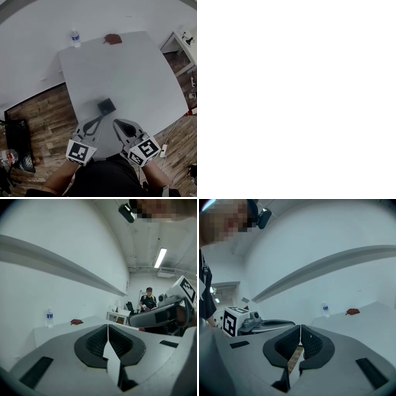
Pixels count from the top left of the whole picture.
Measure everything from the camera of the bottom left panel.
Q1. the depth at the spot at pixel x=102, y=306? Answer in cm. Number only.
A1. 137.8

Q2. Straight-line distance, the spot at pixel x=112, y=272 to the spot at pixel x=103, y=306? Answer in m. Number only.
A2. 0.848

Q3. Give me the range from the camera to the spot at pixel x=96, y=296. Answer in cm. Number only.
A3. 111.9

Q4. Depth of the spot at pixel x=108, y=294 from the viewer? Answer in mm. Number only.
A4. 1544

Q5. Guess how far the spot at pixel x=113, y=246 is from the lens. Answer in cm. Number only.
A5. 113.7

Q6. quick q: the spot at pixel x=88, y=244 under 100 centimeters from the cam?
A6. Yes

